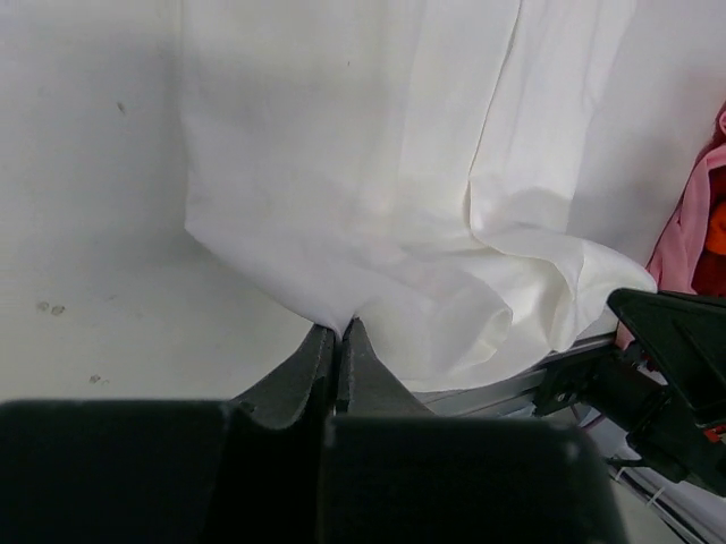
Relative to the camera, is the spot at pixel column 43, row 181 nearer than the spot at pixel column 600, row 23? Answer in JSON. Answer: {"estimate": true}
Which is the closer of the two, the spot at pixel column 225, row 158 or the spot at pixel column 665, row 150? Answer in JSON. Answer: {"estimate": "spot at pixel column 225, row 158"}
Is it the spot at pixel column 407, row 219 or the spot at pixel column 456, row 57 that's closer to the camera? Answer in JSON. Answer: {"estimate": "spot at pixel column 456, row 57"}
